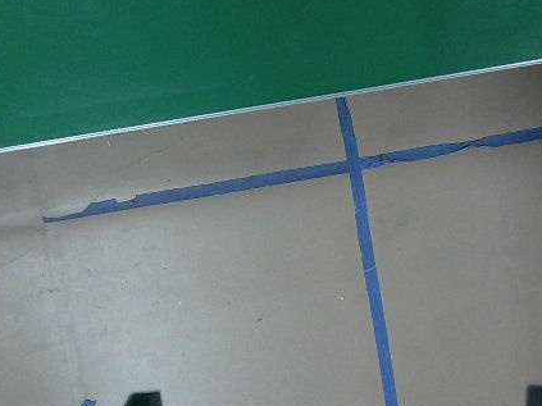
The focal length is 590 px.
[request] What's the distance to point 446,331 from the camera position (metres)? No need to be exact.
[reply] ~0.48 metres.
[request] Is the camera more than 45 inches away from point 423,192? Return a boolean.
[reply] False
